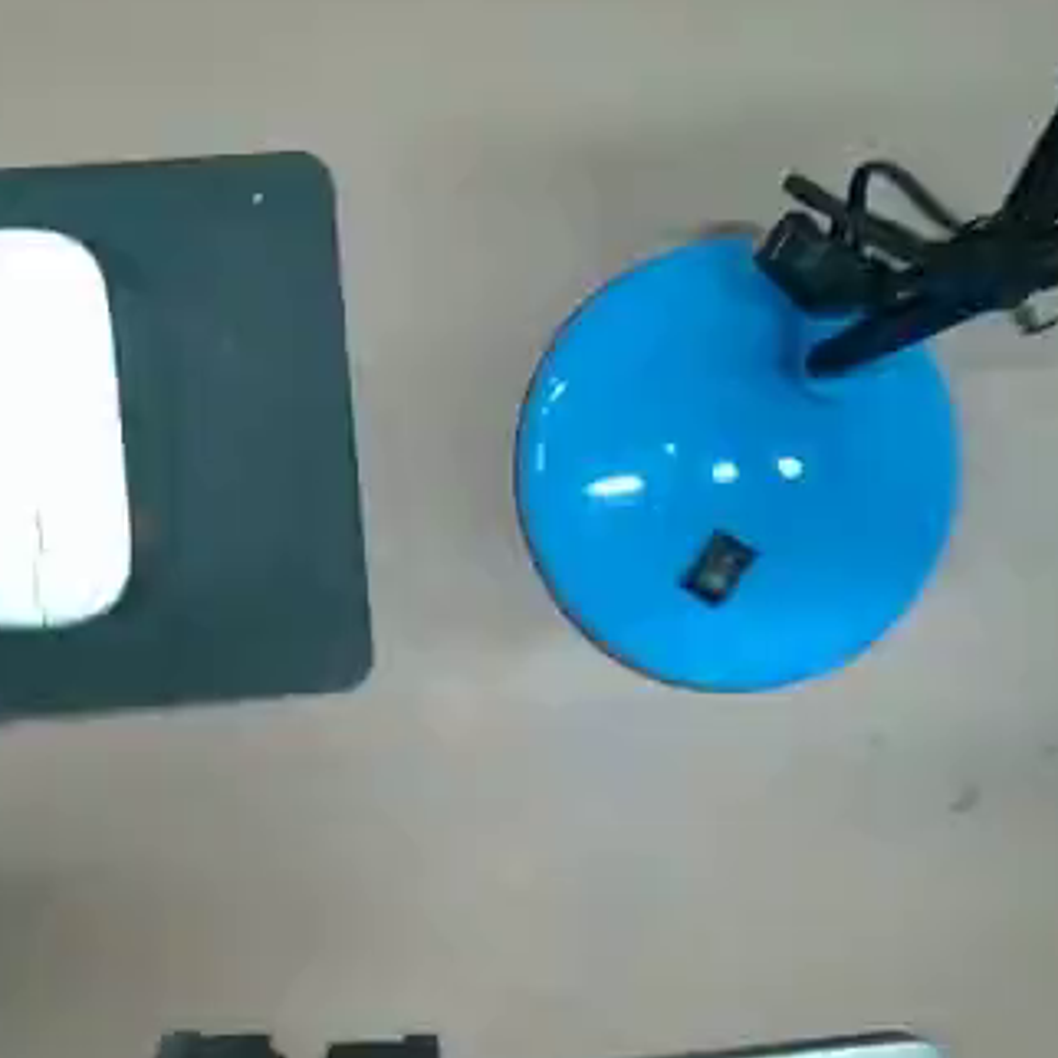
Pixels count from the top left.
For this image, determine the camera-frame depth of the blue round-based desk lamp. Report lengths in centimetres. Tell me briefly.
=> About 39.1 cm from the camera.
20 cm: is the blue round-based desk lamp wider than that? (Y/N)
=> N.
